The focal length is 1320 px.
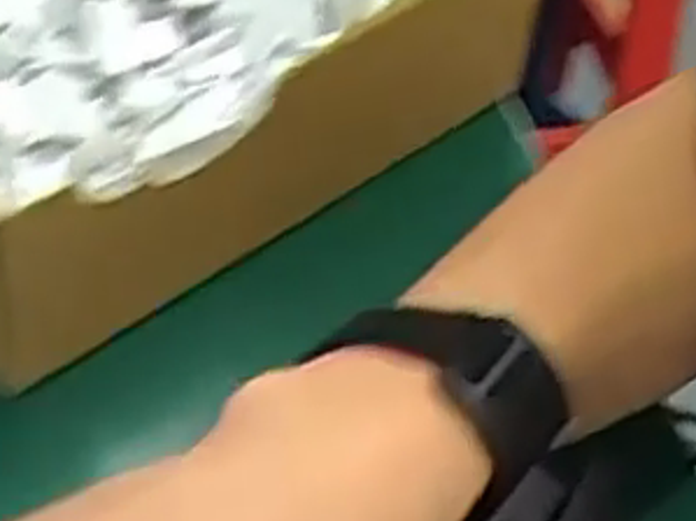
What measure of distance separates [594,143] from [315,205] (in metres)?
0.101

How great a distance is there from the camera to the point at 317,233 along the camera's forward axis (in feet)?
1.542

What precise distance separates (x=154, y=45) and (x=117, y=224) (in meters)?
0.136

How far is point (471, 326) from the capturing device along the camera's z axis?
1.032 ft

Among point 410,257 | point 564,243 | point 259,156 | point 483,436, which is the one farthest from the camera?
point 410,257

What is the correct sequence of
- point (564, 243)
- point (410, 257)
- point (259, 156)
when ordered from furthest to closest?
point (410, 257)
point (259, 156)
point (564, 243)

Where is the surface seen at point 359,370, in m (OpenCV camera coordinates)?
(0.002, 0.025, 0.302)

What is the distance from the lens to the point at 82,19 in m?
0.484

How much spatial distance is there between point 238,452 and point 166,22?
0.256 m

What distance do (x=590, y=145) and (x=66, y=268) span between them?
0.161 meters

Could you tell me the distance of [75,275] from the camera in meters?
0.377

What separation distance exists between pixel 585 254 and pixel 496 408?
73 millimetres

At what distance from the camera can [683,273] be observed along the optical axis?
0.367 meters

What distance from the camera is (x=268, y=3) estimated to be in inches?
18.38

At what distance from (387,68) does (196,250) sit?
0.087 metres

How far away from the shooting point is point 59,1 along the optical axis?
48.3cm

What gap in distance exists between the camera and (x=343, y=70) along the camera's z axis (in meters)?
0.411

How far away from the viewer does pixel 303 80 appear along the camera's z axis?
1.297 feet

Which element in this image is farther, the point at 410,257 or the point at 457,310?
the point at 410,257

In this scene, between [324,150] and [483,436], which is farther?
[324,150]

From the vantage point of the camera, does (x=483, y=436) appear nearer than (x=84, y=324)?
Yes

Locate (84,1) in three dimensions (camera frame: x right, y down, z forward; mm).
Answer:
(-98, -96, 480)

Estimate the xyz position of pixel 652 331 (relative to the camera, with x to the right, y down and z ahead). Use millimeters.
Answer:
(81, 19, 361)
